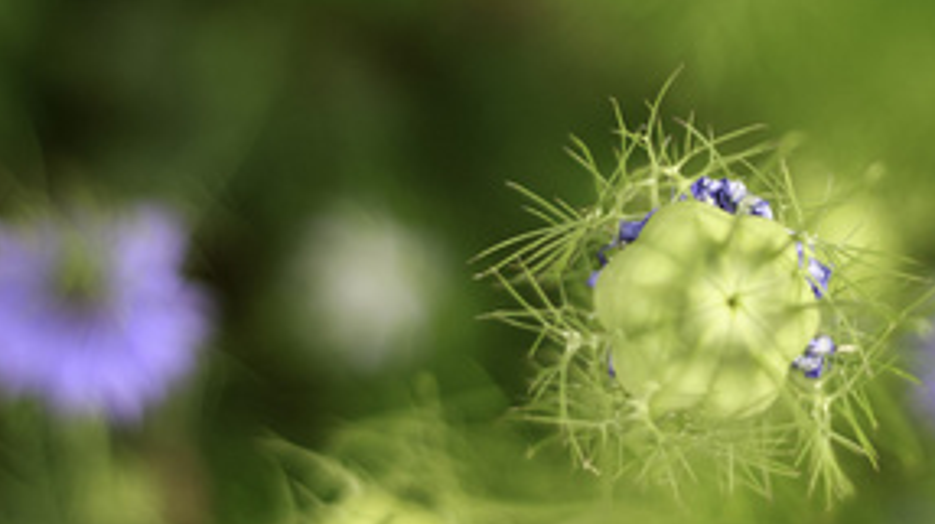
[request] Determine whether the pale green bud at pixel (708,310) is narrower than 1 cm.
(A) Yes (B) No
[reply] (B) No
